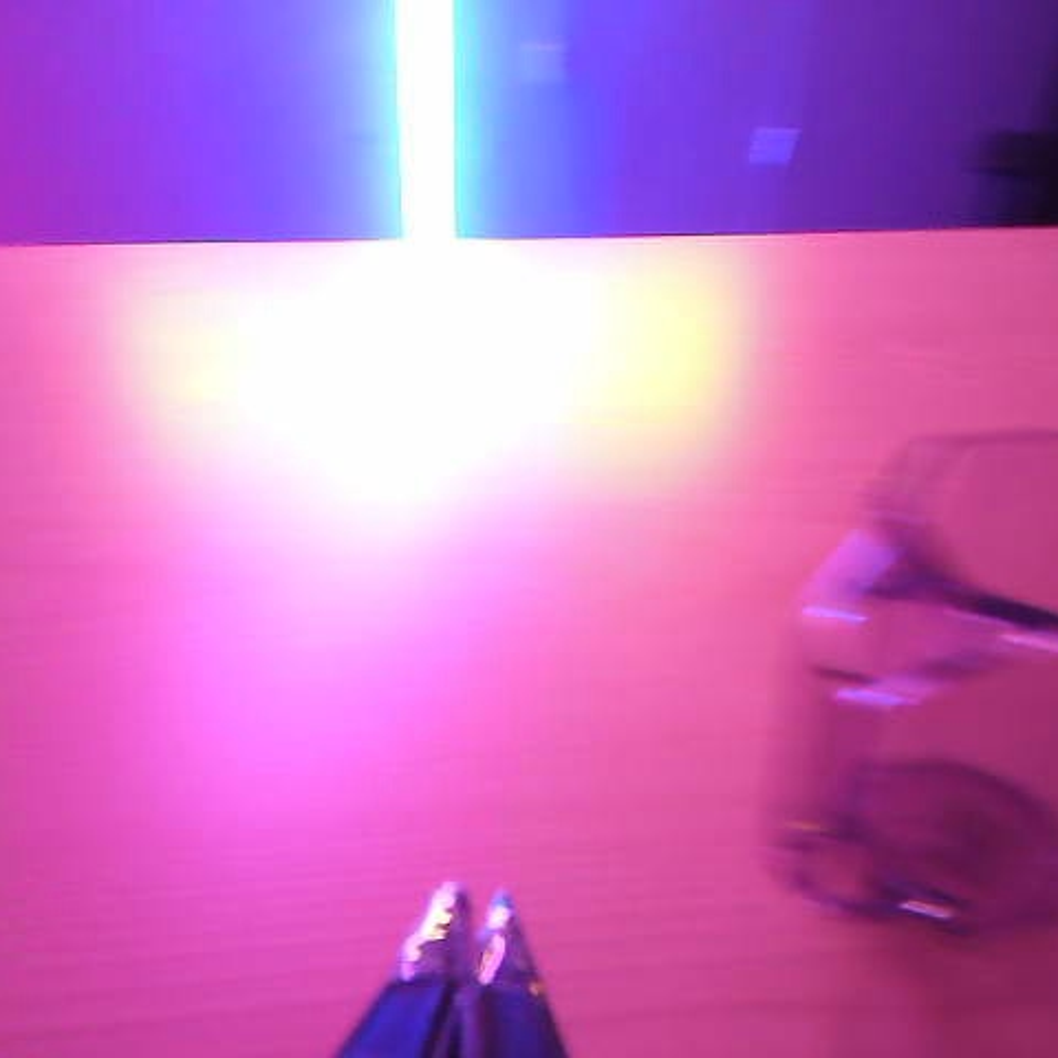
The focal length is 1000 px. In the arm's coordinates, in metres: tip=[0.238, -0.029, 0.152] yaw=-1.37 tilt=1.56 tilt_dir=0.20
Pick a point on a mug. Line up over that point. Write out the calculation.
Mug: at (997, 686)
Where the gripper would land: below the image
Gap right in the image ≈ 0.088 m
Gap up in the image ≈ 0.085 m
Image right, in the arm's axes = (cos(yaw), sin(yaw)) = (cos(-1.37), sin(-1.37)) = (0.199, -0.980)
Image up, in the arm's axes = (-sin(yaw), cos(yaw)) = (0.980, 0.199)
Move = gap right · image right + gap up · image up = 0.088 · (0.199, -0.980) + 0.085 · (0.980, 0.199) = (0.101, -0.069) m
Goal = tip + move = (0.238, -0.029) + (0.101, -0.069) = (0.339, -0.098) m
Distance to move = √(0.101² + (-0.069)²) = 0.122 m
Lined up before the move (within 0.02 m)? 0.122 ≥ 0.02, so no
